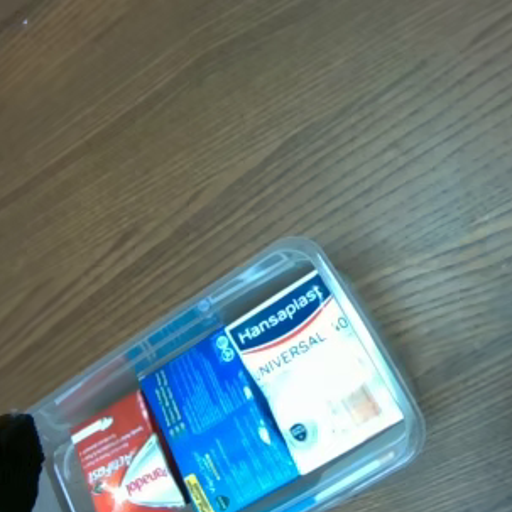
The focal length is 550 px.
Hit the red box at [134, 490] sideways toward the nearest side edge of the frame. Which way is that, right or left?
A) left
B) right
A
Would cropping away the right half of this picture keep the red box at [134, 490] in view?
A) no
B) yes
B
